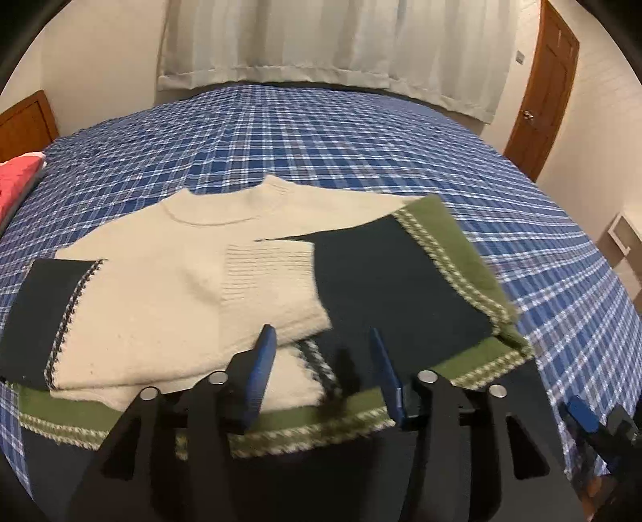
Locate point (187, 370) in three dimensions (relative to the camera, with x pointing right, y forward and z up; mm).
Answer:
(-74, 112, -57)

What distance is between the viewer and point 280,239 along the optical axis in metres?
0.206

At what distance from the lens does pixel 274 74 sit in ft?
2.377

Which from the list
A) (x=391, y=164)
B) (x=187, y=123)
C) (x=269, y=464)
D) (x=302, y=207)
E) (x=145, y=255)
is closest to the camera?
(x=269, y=464)

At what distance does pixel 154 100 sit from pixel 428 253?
117.5cm

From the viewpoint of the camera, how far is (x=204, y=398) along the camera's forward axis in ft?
0.209

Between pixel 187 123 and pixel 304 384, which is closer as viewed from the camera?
pixel 304 384

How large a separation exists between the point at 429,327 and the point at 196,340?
6.03 inches

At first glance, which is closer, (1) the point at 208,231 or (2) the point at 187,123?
(1) the point at 208,231

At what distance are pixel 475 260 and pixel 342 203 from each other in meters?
0.145

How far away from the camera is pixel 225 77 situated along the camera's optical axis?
70.6 cm

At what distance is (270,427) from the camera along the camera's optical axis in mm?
113

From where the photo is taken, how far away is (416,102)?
2.992ft

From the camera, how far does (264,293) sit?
6.30 inches

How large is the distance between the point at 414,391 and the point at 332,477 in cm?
7.7

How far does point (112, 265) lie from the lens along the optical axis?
162 millimetres

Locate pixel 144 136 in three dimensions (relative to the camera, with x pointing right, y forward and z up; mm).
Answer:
(-425, 411, 311)

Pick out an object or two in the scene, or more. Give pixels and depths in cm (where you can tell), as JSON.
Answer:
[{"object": "wooden door", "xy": [541, 92]}, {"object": "wooden headboard", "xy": [23, 123]}, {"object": "blue plaid bed", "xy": [321, 140], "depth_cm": 39.8}, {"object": "cream ribbed cuff", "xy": [269, 272], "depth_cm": 17.4}, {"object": "pink cloth", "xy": [15, 177]}]
